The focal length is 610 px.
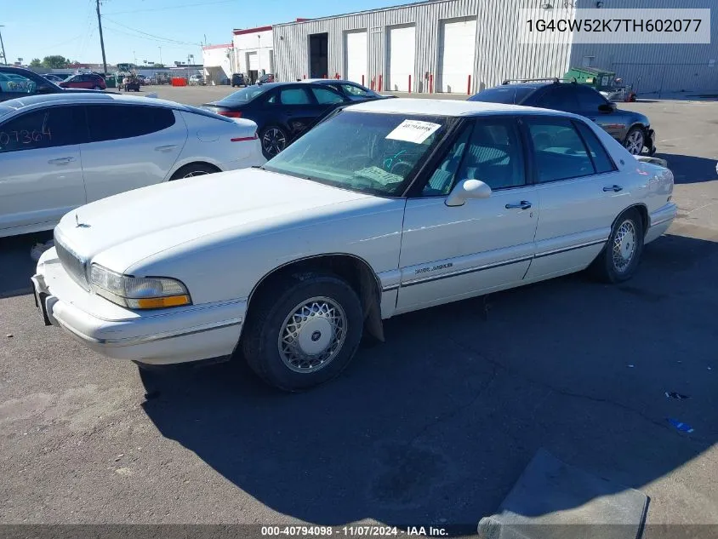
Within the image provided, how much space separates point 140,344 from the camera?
3015 millimetres

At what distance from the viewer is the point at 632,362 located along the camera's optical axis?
162 inches

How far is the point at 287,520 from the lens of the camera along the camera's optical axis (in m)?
2.65

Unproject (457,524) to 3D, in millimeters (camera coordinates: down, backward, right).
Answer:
(1108, -2649, 427)

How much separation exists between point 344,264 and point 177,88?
6394 centimetres

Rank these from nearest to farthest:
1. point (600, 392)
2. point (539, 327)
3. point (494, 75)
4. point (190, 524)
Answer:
point (190, 524)
point (600, 392)
point (539, 327)
point (494, 75)

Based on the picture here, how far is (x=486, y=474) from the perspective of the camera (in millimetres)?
2967

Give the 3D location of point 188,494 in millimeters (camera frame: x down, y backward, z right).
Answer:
(1029, -2794, -782)

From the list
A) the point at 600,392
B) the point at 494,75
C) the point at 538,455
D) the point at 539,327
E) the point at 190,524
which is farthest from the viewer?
the point at 494,75

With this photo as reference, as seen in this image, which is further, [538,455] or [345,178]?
[345,178]

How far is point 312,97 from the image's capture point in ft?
40.4

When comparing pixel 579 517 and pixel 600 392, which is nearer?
pixel 579 517

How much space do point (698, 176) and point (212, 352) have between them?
420 inches

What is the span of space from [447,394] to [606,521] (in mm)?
1221

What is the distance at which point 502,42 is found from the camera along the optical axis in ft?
113

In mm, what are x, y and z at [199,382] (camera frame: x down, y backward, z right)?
(701, -3777, -988)

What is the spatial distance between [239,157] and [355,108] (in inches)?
111

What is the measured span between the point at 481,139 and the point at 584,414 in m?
1.95

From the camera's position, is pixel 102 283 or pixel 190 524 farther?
pixel 102 283

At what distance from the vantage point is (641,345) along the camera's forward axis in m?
4.38

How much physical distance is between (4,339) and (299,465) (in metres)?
2.59

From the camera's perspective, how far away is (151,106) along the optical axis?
22.5 feet

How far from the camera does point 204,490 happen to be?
2828 mm
